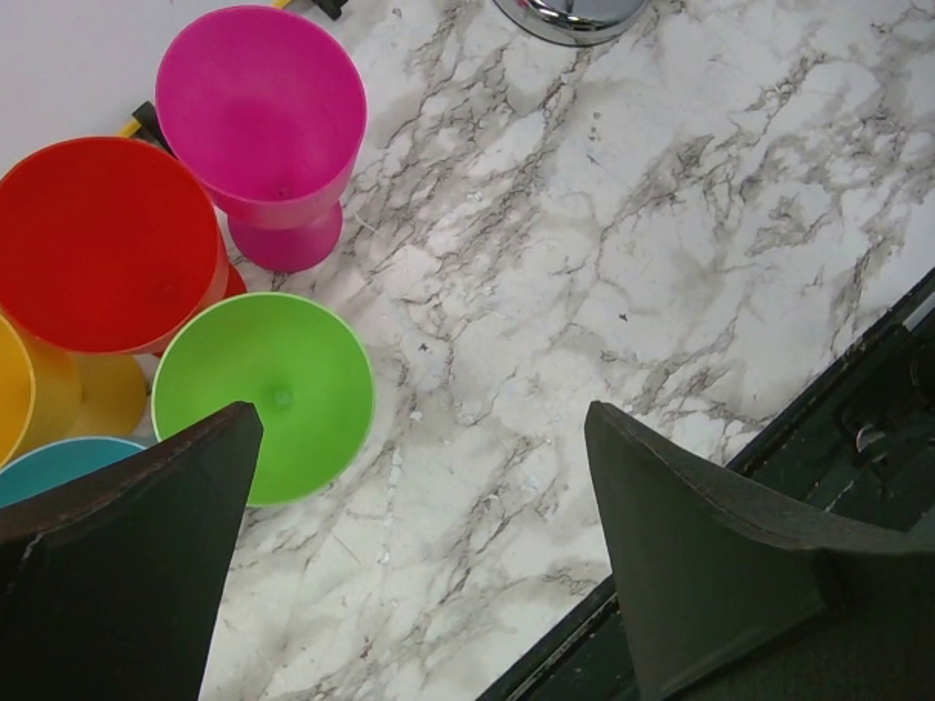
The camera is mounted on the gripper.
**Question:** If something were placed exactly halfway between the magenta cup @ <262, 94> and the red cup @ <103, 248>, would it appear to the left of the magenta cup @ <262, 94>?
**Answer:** yes

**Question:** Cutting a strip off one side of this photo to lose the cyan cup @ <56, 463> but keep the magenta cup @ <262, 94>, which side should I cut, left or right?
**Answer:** left

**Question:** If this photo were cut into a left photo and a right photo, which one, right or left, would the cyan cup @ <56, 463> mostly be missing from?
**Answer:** right

